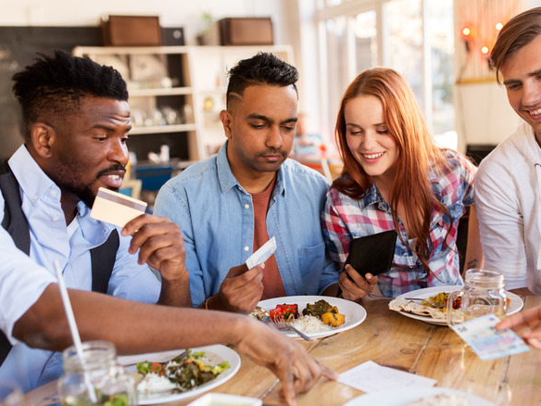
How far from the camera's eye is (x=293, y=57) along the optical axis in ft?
24.7

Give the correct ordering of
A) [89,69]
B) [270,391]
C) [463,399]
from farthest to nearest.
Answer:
[89,69] > [270,391] > [463,399]

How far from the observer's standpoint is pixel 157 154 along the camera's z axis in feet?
23.5

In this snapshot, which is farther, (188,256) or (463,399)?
(188,256)

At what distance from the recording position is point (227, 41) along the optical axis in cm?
679

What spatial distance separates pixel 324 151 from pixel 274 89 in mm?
4378

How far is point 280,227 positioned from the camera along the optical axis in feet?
7.35

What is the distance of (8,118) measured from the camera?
644 cm

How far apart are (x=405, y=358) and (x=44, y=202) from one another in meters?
1.00

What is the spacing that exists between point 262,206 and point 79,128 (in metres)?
0.87

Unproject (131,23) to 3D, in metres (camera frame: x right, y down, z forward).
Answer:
(-1.51, -1.94, 6.35)

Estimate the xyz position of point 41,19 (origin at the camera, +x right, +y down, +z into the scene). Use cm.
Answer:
(-252, -203, 650)

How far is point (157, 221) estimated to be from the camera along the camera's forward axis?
1475mm

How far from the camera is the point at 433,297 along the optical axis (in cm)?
168

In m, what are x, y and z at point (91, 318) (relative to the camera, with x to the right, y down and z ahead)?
(-0.35, 0.22, 1.14)

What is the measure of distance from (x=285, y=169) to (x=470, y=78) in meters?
3.36

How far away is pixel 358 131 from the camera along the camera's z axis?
2.11 m

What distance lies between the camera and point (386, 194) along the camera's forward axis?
2175 mm

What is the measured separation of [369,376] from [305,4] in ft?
22.7

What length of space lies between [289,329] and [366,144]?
0.81 m

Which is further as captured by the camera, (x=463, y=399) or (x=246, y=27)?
(x=246, y=27)

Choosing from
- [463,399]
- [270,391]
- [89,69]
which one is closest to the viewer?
[463,399]
